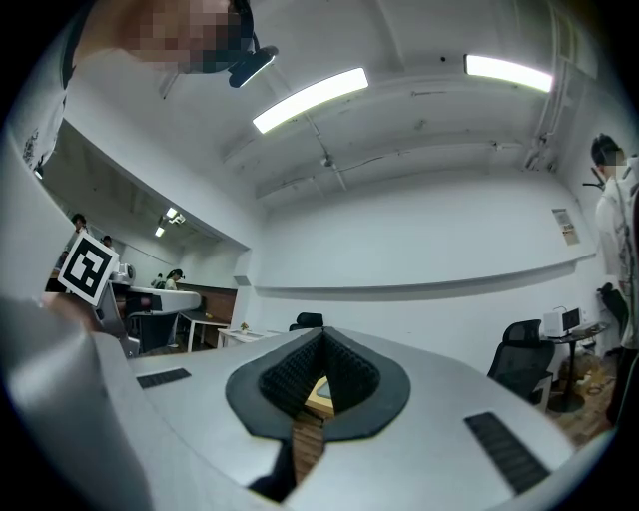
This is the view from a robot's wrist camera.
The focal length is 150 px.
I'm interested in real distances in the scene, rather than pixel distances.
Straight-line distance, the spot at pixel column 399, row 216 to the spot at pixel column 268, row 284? Roughly 7.2 ft in a straight line.
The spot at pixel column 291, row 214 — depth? About 9.2 ft.
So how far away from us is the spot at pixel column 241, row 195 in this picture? It's roughly 8.3 ft from the lens.
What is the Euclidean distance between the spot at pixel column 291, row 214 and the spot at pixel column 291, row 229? I'd say 1.2 ft.
